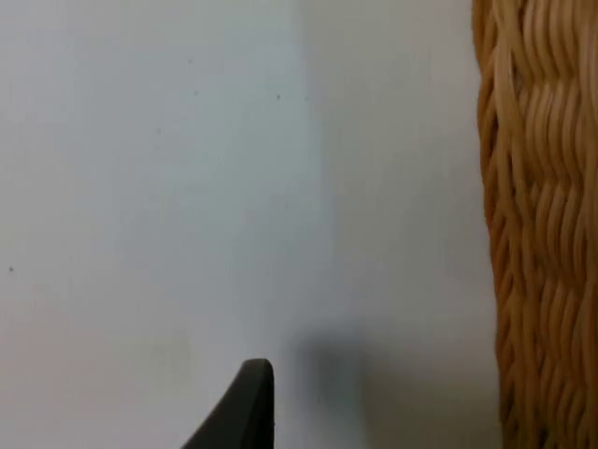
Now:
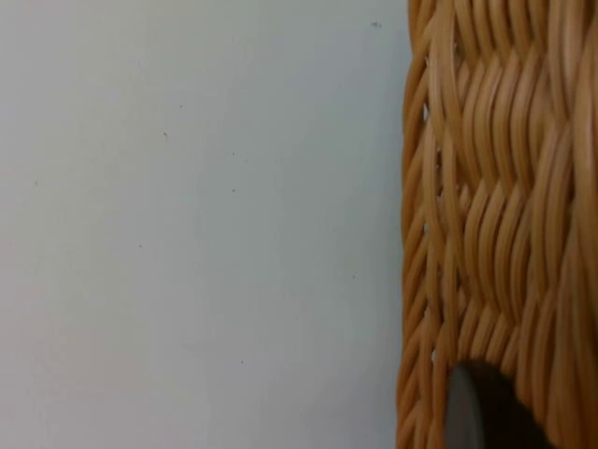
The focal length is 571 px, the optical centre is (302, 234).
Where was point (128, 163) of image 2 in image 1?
out of view
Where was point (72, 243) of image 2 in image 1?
out of view
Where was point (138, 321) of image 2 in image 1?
out of view
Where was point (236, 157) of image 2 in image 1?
out of view
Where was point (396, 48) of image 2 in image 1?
out of view
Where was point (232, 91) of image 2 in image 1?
out of view
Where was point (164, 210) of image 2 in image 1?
out of view
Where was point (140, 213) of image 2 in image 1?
out of view
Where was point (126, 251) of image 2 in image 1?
out of view
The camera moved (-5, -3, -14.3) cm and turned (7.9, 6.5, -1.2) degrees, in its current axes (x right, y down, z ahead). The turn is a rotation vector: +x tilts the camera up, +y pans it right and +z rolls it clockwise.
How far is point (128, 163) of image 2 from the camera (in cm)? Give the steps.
Match in image 1: out of view, so can't triangulate
Depth ~ 22.6 cm
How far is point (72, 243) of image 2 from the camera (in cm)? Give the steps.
Match in image 1: out of view, so can't triangulate
Depth ~ 21.7 cm
